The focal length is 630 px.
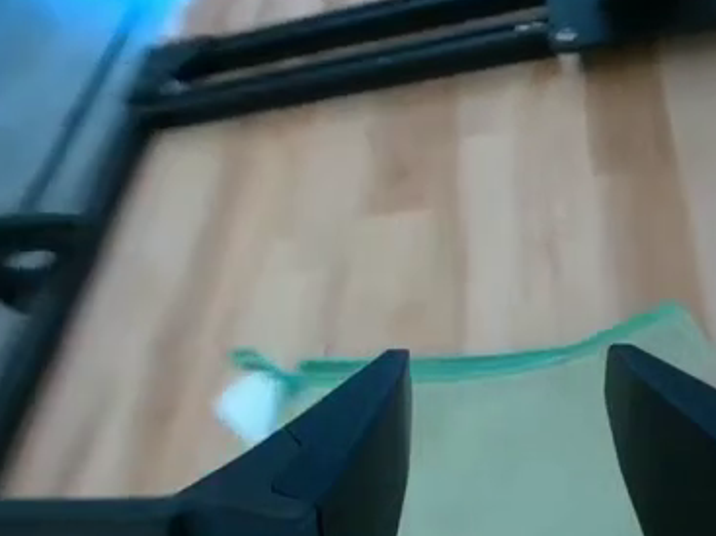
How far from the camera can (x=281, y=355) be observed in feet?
1.10

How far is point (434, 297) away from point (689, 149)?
154mm

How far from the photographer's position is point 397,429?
90 millimetres

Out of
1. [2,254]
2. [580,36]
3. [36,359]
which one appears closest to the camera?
[580,36]

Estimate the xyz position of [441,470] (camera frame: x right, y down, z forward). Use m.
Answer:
(0.036, 0.086, 0.267)

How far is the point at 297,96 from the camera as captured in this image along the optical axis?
1.469 feet

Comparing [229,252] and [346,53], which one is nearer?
[229,252]

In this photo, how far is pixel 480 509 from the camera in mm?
251

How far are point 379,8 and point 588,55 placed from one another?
0.517 ft

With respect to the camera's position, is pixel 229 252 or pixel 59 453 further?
pixel 229 252

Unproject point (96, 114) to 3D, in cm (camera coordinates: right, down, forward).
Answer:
(-89.7, -53.7, 233.3)

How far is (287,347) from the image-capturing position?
0.34 meters

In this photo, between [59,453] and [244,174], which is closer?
[59,453]

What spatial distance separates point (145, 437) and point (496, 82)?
28.5 cm

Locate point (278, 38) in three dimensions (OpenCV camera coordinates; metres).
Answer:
(-0.057, -0.170, 0.477)

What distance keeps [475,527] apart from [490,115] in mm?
235

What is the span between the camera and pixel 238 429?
12.57 inches

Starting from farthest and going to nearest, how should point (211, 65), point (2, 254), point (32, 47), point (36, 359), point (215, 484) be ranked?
point (32, 47), point (211, 65), point (2, 254), point (36, 359), point (215, 484)

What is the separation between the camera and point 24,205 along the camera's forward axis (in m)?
2.15

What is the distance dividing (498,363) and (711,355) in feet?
0.30

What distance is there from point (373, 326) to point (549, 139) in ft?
0.48

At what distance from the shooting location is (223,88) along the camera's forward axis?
0.47 metres

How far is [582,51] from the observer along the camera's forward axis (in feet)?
1.15
